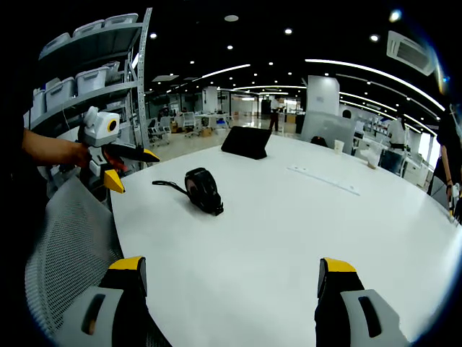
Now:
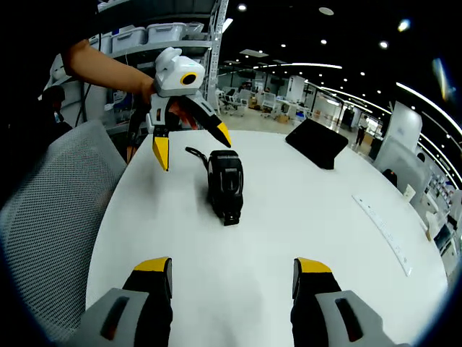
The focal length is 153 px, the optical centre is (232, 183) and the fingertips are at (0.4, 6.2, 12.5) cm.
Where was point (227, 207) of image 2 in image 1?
[212, 204]
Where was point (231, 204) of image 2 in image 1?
[213, 200]
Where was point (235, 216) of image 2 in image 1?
[219, 207]
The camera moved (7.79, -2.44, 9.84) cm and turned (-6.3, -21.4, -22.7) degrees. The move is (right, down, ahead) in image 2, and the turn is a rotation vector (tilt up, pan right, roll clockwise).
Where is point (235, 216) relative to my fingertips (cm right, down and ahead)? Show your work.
In image 1: (219, 207)
Lens distortion: small
With the camera's turn undone = (219, 207) rotated by (6.3, 21.4, 22.7) degrees = (271, 195)
Parallax in x = 271 - 235 = 36 px
Pixels from centre = 271 - 232 = 39 px
Depth = (focal length * move right - pixels from centre * move ahead) / parallax = (153 * 7.79 - 39 * 9.84) / 36 = (1191.87 - 383.76) / 36 = 808.11 / 36 = 22.4 cm
Right of the camera = (x - centre x) * depth / focal length = (235 - 232) * 22.4 / 153 = 0.4 cm
Down from the camera = (y - centre y) * depth / focal length = (216 - 183) * 22.4 / 153 = 4.8 cm
Offset = (right, down, depth) - fingertips = (0.4, 4.8, 22.4) - (0.4, 6.2, 12.5) = (0.0, -1.4, 9.9) cm
Between the fingers? no
